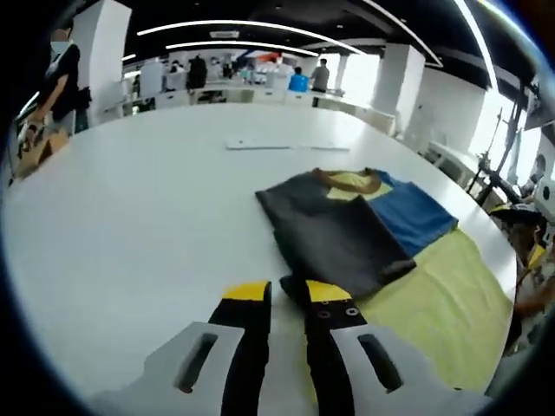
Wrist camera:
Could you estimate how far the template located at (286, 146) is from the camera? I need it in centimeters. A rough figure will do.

About 37 centimeters.

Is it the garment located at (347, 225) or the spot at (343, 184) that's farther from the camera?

The spot at (343, 184).

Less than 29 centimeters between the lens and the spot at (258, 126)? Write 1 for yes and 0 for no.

0

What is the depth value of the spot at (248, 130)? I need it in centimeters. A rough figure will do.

About 44 centimeters.

